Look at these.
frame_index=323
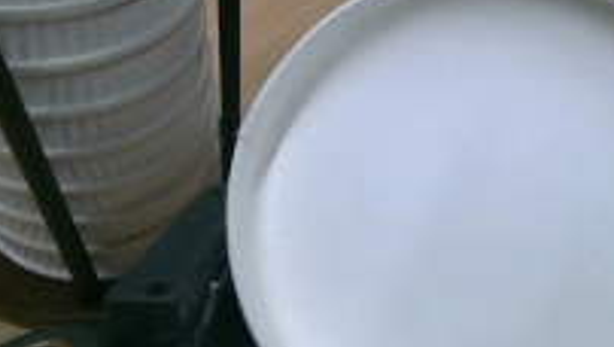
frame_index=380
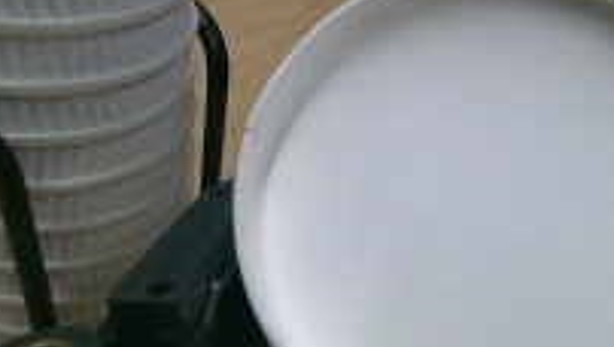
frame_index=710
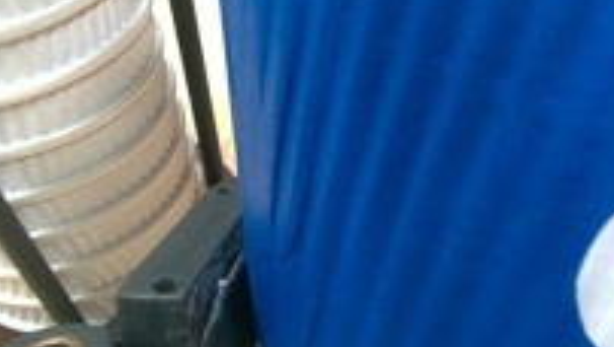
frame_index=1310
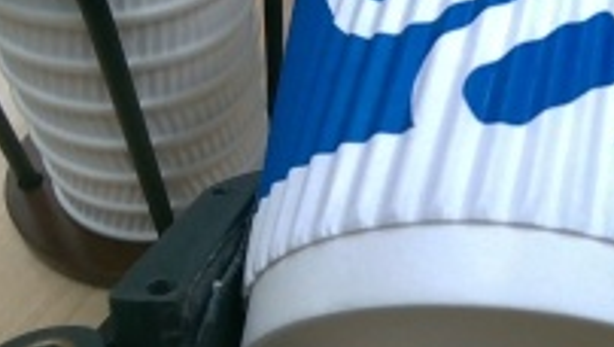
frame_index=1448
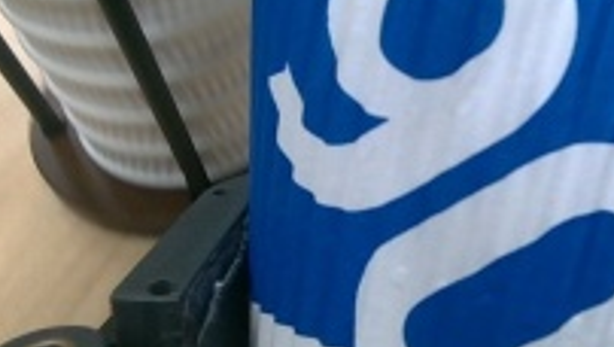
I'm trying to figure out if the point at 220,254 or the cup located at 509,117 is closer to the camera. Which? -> cup located at 509,117
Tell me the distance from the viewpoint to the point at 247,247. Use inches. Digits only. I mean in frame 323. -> 3.0
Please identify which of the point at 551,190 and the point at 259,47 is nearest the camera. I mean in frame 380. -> point at 551,190
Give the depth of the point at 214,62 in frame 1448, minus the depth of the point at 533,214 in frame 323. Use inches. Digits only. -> 4.7
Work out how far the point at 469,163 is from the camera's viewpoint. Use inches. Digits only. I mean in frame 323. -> 2.9
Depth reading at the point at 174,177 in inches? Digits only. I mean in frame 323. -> 8.4
